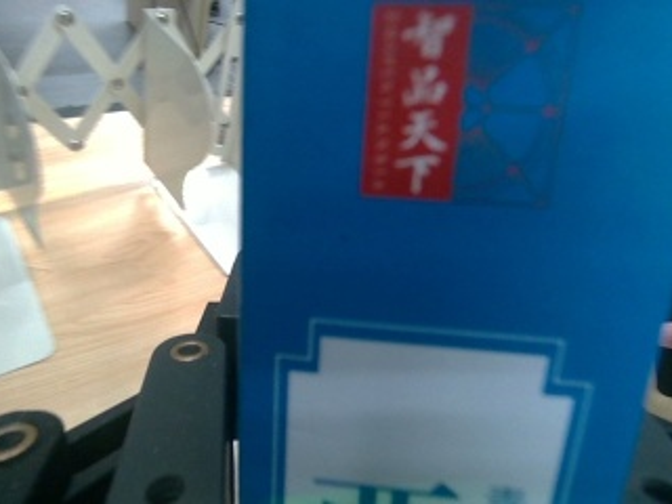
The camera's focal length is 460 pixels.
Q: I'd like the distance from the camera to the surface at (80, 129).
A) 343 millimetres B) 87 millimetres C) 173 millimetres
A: A
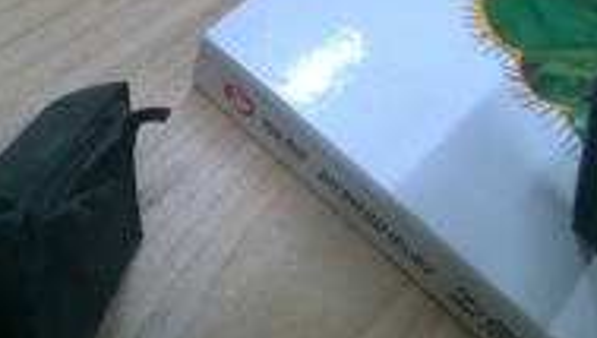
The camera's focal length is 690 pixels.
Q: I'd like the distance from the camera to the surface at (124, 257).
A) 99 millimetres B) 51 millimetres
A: A
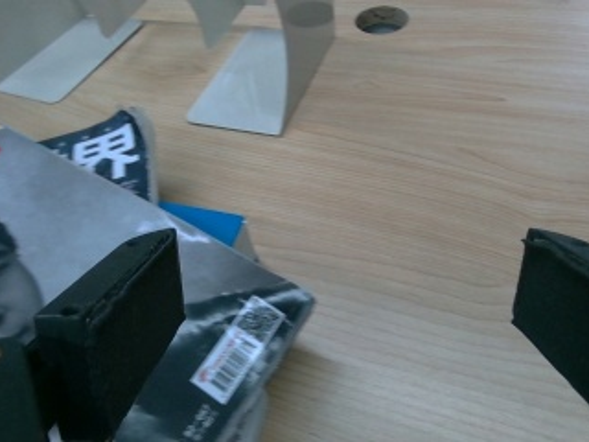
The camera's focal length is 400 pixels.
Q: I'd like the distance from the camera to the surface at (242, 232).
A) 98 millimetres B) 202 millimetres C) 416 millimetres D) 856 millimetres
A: B
